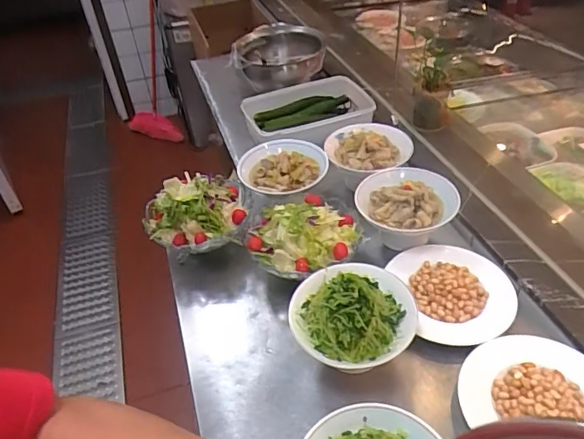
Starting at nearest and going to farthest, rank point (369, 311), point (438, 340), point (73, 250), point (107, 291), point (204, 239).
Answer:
point (369, 311), point (438, 340), point (204, 239), point (107, 291), point (73, 250)

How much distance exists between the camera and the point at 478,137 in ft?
4.729

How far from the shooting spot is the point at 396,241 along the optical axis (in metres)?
0.968

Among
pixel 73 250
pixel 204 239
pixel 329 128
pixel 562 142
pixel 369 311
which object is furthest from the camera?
pixel 73 250

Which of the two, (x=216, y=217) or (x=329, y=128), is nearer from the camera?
(x=216, y=217)

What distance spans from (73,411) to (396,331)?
493 mm

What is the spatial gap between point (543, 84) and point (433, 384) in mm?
1578

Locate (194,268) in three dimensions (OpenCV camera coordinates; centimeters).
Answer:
(-21.0, 10.5, 103.7)

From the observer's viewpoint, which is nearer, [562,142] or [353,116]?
[353,116]

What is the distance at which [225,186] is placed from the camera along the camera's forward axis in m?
1.065

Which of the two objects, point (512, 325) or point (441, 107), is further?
point (441, 107)

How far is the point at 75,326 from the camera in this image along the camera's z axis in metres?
2.002

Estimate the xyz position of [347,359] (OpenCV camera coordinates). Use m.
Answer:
(0.083, 0.211, 0.723)

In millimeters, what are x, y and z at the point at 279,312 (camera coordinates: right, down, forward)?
(-23, 178, 917)

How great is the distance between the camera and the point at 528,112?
197.4 centimetres

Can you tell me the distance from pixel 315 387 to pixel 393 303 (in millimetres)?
185

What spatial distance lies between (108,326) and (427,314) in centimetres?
151.9

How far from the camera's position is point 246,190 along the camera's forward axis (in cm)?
106.1

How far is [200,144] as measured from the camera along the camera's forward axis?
290.1 centimetres

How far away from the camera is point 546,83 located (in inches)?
75.38

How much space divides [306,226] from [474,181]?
49.0cm

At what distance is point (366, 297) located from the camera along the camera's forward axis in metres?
0.712

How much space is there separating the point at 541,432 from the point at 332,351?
0.477 meters
